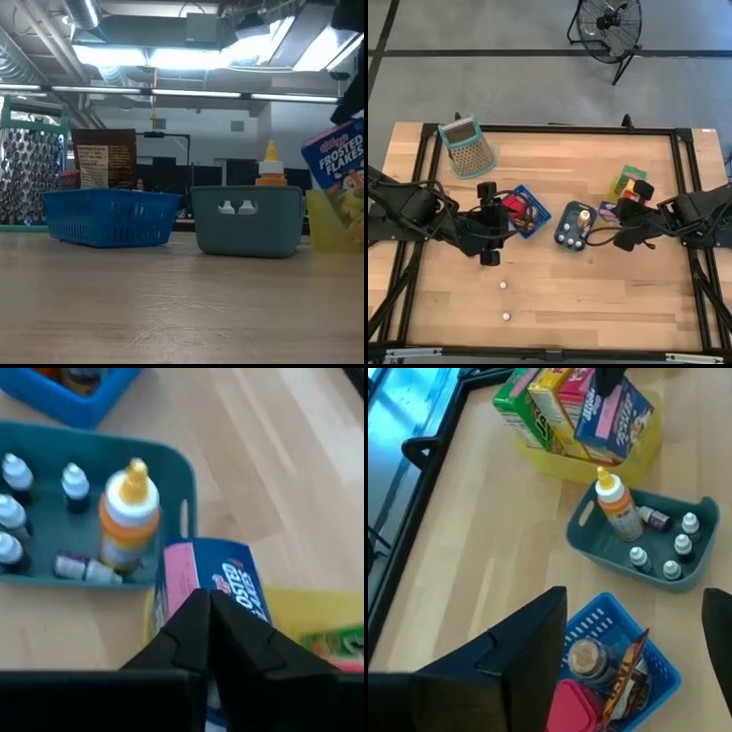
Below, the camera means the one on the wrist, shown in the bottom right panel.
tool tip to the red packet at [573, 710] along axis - 5 in
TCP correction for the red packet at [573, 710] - Left by 1 in / down by 7 in
